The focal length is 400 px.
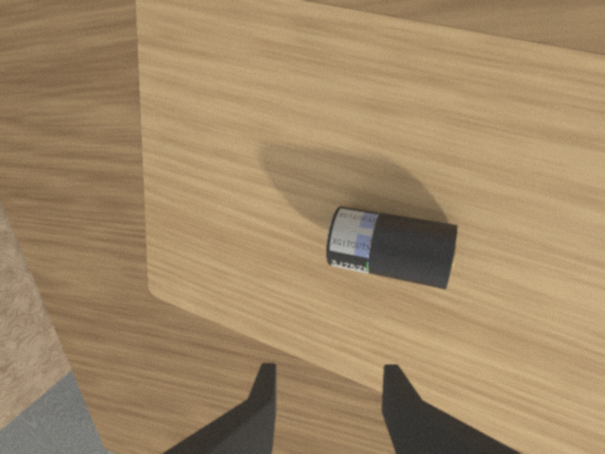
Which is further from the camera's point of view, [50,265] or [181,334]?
[50,265]

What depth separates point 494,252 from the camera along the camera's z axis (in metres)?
0.21

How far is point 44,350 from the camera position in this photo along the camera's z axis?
0.58 meters

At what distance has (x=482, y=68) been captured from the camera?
175mm

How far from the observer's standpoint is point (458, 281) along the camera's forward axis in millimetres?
220

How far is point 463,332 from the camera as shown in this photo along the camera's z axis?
23.3cm

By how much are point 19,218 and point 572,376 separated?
16.72 inches

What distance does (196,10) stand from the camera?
21.1 cm

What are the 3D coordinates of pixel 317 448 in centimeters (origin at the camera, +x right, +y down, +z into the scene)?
(1.2, 18.3, 32.8)

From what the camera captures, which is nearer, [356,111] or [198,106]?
[356,111]

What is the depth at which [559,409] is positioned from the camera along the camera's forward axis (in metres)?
0.23

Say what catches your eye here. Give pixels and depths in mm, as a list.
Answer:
- battery (392, 246): 192 mm

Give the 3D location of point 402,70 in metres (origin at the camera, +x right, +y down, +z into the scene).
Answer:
(0.047, -0.073, 0.187)

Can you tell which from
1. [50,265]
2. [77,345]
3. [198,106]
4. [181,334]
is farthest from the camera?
[77,345]

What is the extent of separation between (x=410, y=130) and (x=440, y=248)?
2.34 inches

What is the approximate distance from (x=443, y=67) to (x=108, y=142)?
21.8 cm

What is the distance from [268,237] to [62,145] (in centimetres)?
17.0

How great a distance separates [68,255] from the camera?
34.2cm
